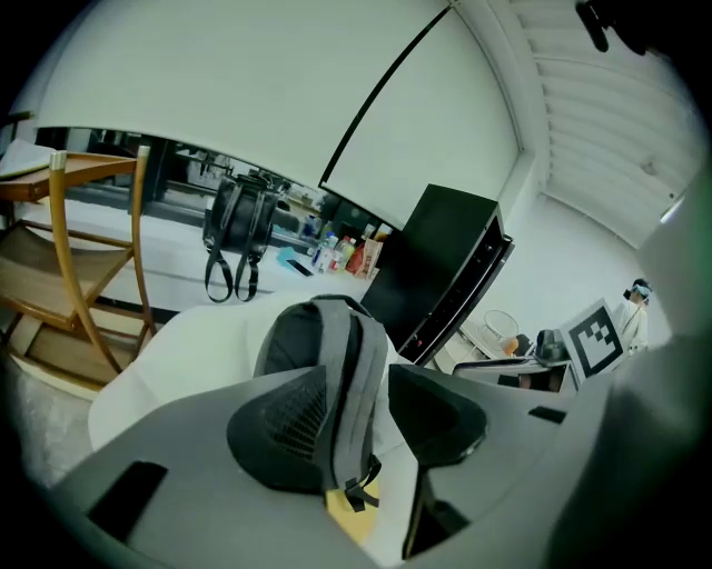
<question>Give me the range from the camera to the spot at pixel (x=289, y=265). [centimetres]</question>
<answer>73.5 centimetres</answer>
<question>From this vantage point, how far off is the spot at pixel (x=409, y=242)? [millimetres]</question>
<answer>731 millimetres</answer>
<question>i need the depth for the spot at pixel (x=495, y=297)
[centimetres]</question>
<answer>208.1 centimetres</answer>
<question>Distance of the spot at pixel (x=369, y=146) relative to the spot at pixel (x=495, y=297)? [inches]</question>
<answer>102.1 inches</answer>
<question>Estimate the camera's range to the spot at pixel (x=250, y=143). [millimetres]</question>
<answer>475 millimetres</answer>
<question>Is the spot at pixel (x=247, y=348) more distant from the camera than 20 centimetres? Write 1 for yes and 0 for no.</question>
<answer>1</answer>
